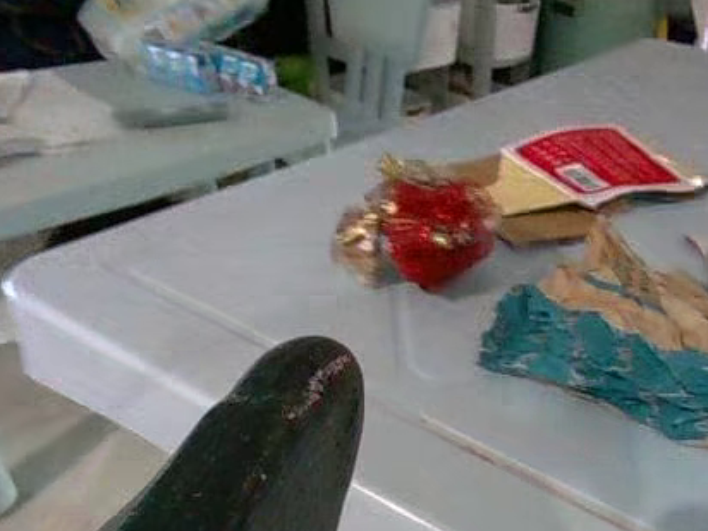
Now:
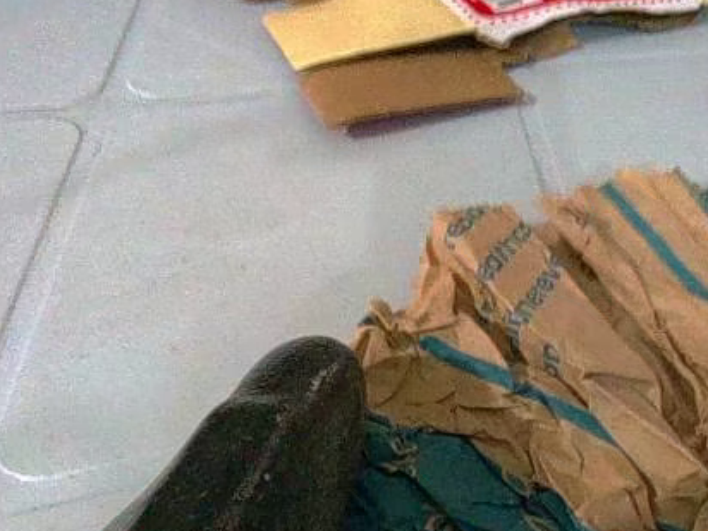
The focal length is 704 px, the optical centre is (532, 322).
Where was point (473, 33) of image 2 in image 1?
[577, 202]
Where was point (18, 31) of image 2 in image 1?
[339, 198]
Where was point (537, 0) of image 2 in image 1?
[607, 185]
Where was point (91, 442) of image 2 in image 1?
[457, 358]
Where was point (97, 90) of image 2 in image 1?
hidden
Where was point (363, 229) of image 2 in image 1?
hidden
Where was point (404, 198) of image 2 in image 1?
hidden
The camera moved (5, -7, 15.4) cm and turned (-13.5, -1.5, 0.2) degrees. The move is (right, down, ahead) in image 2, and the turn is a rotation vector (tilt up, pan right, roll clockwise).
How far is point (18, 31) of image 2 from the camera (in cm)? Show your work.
Same point in image 1: (339, 198)
Lens distortion: small
Without the rotation = (339, 198) rotated by (13.5, 1.5, -0.2) degrees = (345, 18)
Parallax in x = 345 - 18 = 327 px
Pixels from centre = 345 - 532 = -187 px
Depth = (focal length * move right - pixels from centre * move ahead) / parallax = (704 * 5 - (-187) * 15.4) / 327 = (3520 - (-2879.8)) / 327 = 6399.8 / 327 = 19.6 cm
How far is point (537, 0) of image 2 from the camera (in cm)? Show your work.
Same point in image 1: (607, 185)
Lens distortion: small
Without the rotation = (607, 185) rotated by (13.5, 1.5, -0.2) degrees = (632, 0)
Parallax in x = 632 - 537 = 95 px
Pixels from centre = 632 - 532 = 100 px
Depth = (focal length * move right - pixels from centre * move ahead) / parallax = (704 * 5 - 100 * 15.4) / 95 = (3520 - 1540) / 95 = 1980 / 95 = 20.8 cm
